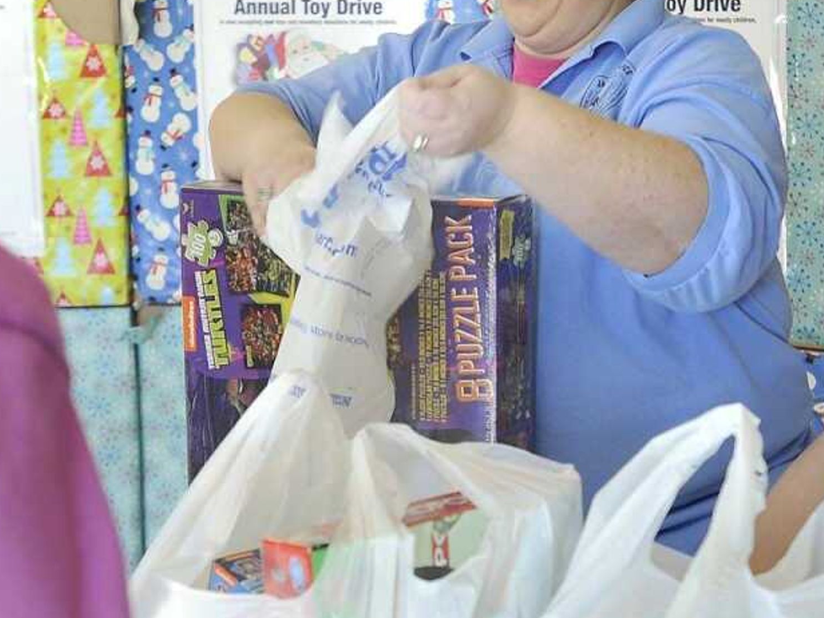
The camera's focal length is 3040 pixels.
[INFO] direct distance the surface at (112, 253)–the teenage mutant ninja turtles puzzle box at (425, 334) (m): 1.7
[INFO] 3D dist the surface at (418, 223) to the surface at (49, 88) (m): 1.8
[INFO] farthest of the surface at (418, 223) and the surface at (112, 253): surface at (112, 253)
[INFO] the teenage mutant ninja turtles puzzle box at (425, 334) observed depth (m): 2.5
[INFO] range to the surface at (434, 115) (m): 2.3
